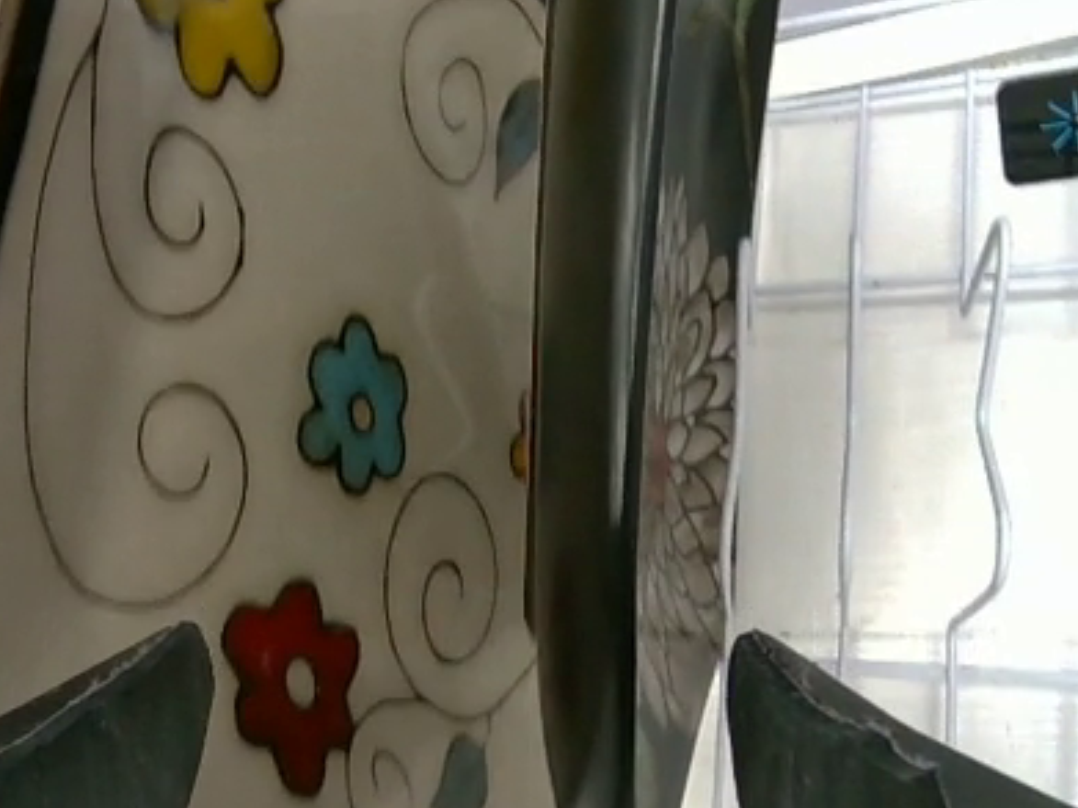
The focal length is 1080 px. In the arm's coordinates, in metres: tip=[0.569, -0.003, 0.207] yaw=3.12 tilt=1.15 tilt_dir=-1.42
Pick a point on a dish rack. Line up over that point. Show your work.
Dish rack: at (1065, 481)
Going straight down, the gripper lands at: (711, 728)
Gap right in the image: about 0.101 m
Gap up in the image: about 0.066 m
Image right, in the arm's axes = (cos(yaw), sin(yaw)) = (cos(3.12), sin(3.12)) = (-1.000, 0.022)
Image up, in the arm's axes = (-sin(yaw), cos(yaw)) = (-0.022, -1.000)
Move = gap right * image right + gap up * image up = 0.101 * (-1.000, 0.022) + 0.066 * (-0.022, -1.000) = (-0.102, -0.064) m
New position = tip + move = (0.569, -0.003) + (-0.102, -0.064) = (0.467, -0.067) m
Distance to move = sqrt((-0.102)^2 + (-0.064)^2) = 0.120 m
Already lined up (within 0.02 m)? 0.120 >= 0.02, so no
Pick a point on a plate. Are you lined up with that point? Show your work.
Plate: at (665, 4)
Going straight down, the gripper lands at: (711, 728)
Gap right in the image: about 0.036 m (measured parallel to the ground, though from here the point appears left of the landing spot)
Gap up in the image: about 0.077 m
Image right, in the arm's axes = (cos(yaw), sin(yaw)) = (cos(3.12), sin(3.12)) = (-1.000, 0.022)
Image up, in the arm's axes = (-sin(yaw), cos(yaw)) = (-0.022, -1.000)
Move = gap right * image right + gap up * image up = 0.036 * (-1.000, 0.022) + 0.077 * (-0.022, -1.000) = (-0.038, -0.076) m
New position = tip + move = (0.569, -0.003) + (-0.038, -0.076) = (0.531, -0.079) m
Distance to move = sqrt((-0.038)^2 + (-0.076)^2) = 0.085 m
Lined up (within 0.02 m)? 0.085 >= 0.02, so no
